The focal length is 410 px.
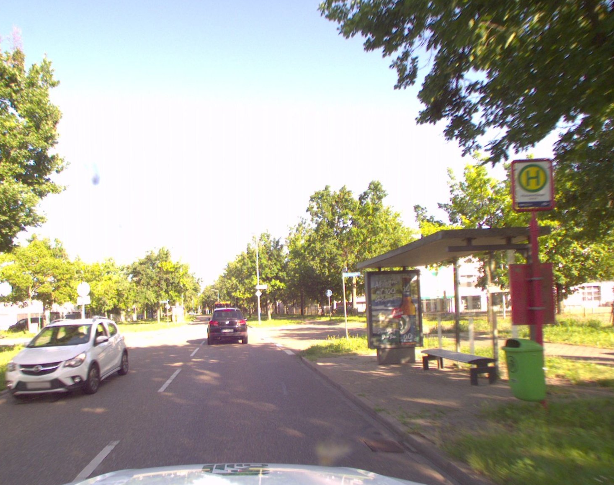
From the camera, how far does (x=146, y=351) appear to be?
50.5 feet

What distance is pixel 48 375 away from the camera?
699 centimetres

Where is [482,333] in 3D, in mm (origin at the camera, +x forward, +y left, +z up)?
(17303, -6740, -3637)

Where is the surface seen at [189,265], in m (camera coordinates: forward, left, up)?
(48.30, 14.45, -2.70)

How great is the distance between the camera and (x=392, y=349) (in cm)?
1028

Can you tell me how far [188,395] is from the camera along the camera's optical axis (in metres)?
6.96

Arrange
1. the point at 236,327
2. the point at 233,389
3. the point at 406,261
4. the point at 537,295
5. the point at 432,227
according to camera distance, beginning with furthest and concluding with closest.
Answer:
the point at 432,227
the point at 236,327
the point at 406,261
the point at 233,389
the point at 537,295

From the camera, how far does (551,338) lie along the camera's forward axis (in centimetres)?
1370

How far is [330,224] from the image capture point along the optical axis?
4428cm

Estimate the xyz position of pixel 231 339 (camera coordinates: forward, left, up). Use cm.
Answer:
(1732, 336, -418)

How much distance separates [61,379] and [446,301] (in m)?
8.94

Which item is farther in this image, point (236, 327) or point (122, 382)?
point (236, 327)

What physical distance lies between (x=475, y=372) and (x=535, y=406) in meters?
2.10

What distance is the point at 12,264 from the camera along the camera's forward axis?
32843mm

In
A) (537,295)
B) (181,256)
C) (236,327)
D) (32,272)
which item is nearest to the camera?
(537,295)

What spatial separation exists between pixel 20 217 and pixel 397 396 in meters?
10.6

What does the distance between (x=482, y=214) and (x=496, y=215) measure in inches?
26.3

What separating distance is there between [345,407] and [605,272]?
20.9 metres

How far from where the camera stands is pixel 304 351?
13287 mm

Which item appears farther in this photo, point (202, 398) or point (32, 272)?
point (32, 272)

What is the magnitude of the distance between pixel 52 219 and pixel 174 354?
6037 mm

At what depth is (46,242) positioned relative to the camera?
38.2 meters

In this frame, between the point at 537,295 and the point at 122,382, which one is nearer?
the point at 537,295
